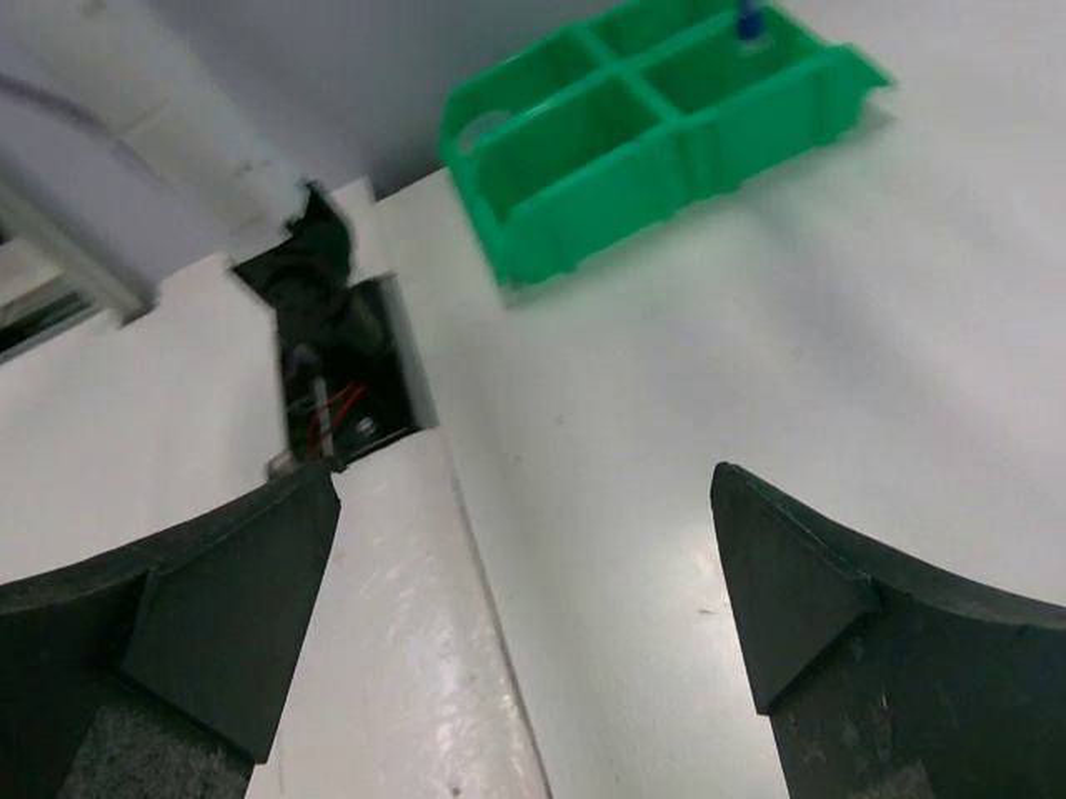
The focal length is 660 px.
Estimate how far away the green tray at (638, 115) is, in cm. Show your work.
Physical span ≈ 33.2 cm
Edge pixels: (464, 201), (807, 30)
Apparent span = sqrt((807 - 464)^2 + (201 - 30)^2) = 383 px
Distance from the camera = focal length * physical span / apparent span = 660 * 33.2 / 383 = 57.2 cm
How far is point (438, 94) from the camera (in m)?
0.704
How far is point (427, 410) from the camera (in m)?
0.502
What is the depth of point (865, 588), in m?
0.080
